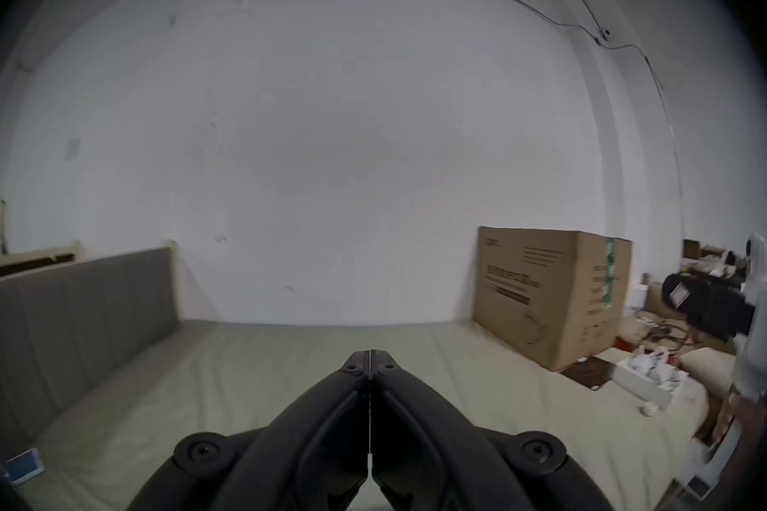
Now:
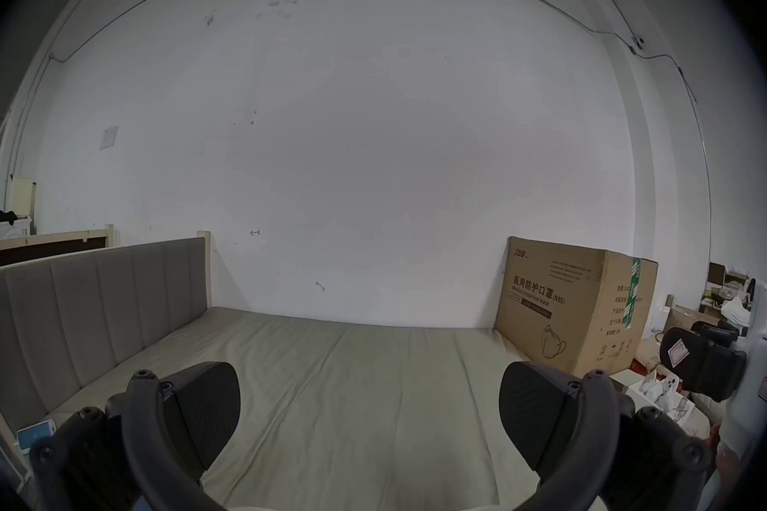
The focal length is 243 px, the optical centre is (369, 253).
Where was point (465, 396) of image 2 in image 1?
[450, 390]
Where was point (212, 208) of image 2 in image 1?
[177, 217]
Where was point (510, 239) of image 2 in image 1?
[480, 229]
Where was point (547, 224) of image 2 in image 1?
[516, 212]
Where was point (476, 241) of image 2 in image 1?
[446, 234]
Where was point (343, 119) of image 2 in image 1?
[306, 118]
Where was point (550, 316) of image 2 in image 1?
[528, 302]
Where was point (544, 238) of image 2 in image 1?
[515, 226]
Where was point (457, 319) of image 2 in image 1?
[433, 313]
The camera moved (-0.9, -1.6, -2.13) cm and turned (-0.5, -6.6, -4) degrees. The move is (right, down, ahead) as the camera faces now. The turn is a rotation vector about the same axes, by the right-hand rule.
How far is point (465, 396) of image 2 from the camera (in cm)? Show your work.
Match in image 1: (450, 390)
Lens distortion: too large to triangulate
Depth ≈ 59.8 cm
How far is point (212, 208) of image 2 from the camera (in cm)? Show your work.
Match in image 1: (177, 217)
Lens distortion: too large to triangulate
Depth ≈ 104.0 cm
